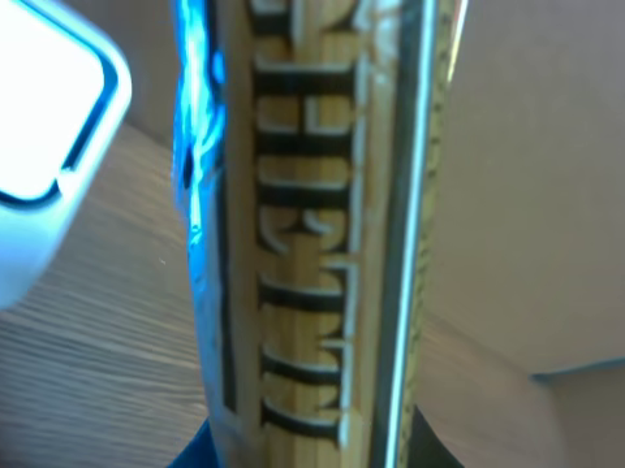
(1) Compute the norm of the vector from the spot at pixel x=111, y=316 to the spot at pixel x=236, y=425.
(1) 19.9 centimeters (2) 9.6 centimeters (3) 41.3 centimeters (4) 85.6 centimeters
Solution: 1
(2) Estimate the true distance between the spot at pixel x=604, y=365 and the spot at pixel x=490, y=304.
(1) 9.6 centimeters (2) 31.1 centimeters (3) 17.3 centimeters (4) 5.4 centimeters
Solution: 2
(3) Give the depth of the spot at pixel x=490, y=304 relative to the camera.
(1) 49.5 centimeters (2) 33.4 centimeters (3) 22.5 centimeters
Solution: 1
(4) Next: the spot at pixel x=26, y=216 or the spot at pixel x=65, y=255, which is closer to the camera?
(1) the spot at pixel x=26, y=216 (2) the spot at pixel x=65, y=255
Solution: 1
